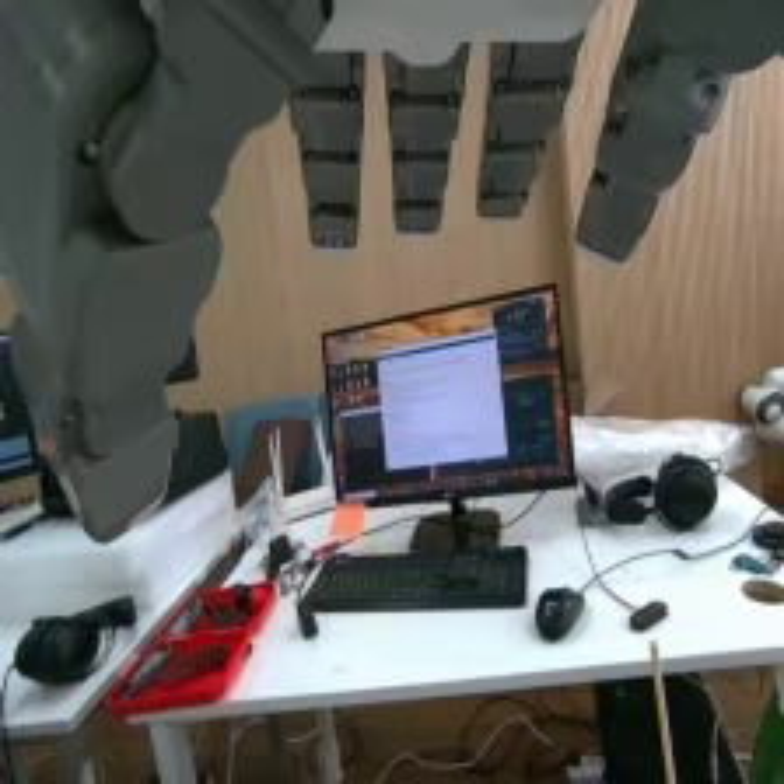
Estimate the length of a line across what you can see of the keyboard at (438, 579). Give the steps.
Actual span ≈ 41.4 cm
Edge pixels: (316, 583), (526, 577)
Apparent span = √((526 − 316)² + (583 − 577)²) = 210 px
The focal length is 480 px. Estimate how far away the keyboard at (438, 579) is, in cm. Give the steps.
Depth = focal length × actual span / apparent span = 480 × 41.4 / 210 = 94.6 cm
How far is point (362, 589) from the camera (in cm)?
92.7
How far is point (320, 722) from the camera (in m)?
1.478
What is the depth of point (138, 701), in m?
0.742
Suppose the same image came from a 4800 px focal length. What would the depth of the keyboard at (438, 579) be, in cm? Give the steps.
Depth = focal length × actual span / apparent span = 4800 × 41.4 / 210 = 946.3 cm
